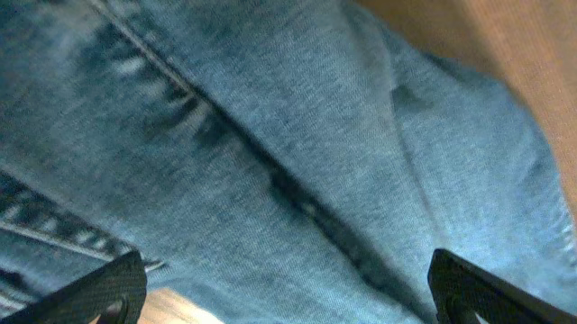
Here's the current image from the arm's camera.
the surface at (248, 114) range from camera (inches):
6.2
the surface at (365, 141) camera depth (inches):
6.7
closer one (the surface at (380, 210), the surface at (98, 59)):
surface at (98, 59)
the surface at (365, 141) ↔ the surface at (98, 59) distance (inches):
5.7
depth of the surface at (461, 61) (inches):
7.4
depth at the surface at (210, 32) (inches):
5.6
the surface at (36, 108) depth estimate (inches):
5.5
